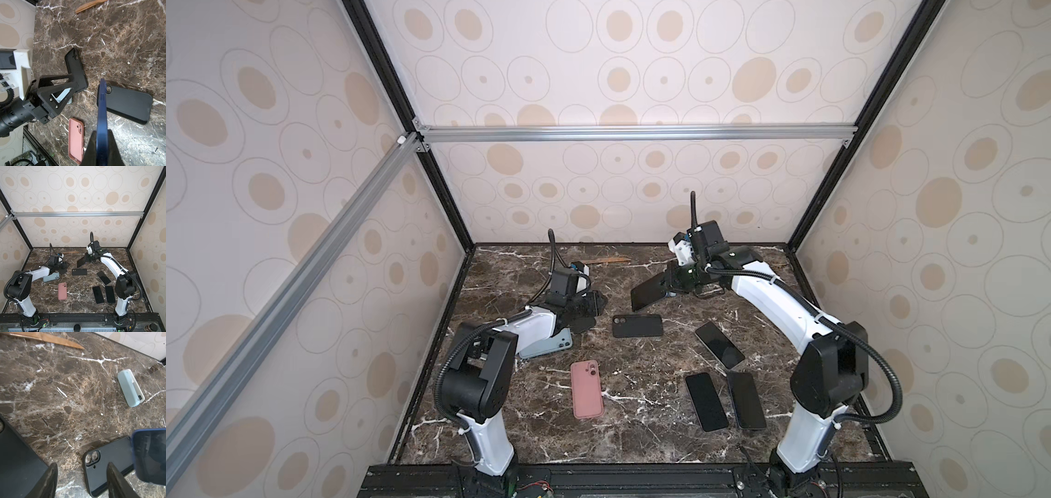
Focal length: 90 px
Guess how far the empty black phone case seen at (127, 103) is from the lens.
22.7cm.
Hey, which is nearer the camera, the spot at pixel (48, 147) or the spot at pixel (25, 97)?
The spot at pixel (25, 97).
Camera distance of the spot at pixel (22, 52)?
19.2cm.
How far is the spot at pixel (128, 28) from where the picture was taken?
22.1cm.
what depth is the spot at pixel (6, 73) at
20.6cm.
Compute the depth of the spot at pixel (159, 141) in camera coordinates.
17.9cm.
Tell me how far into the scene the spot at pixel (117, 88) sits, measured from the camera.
24.6cm.
